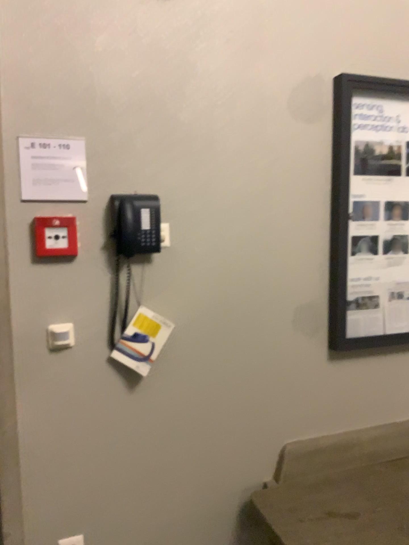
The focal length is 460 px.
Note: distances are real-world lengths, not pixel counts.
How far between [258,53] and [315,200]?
618 mm

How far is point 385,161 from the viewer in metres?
1.99

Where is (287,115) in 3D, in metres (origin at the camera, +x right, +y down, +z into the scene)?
(0.34, -0.61, 1.84)

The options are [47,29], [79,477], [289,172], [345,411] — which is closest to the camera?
[47,29]

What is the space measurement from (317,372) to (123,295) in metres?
0.92

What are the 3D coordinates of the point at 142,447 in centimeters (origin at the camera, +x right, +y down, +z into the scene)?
(-23, 69, 174)

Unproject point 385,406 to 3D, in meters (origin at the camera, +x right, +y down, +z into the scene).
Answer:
(0.85, 0.65, 2.13)

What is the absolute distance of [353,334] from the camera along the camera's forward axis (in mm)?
2025

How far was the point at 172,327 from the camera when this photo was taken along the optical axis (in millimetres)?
1749

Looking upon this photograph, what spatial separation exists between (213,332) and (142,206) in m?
0.57

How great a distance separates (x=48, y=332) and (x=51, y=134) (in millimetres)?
678

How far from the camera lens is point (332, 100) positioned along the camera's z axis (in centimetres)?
187

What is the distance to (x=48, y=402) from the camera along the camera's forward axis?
1614 millimetres

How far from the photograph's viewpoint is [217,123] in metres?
1.75

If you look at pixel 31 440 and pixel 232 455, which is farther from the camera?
pixel 232 455

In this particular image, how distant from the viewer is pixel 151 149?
1.67 m

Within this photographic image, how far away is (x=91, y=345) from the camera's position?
1.65m

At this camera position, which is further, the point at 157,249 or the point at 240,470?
the point at 240,470

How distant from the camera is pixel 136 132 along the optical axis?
5.40ft

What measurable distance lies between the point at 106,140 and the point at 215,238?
0.54m

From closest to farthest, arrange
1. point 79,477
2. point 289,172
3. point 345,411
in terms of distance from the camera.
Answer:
1. point 79,477
2. point 289,172
3. point 345,411

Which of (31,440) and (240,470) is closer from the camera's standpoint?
(31,440)

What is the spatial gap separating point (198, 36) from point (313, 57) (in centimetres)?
49
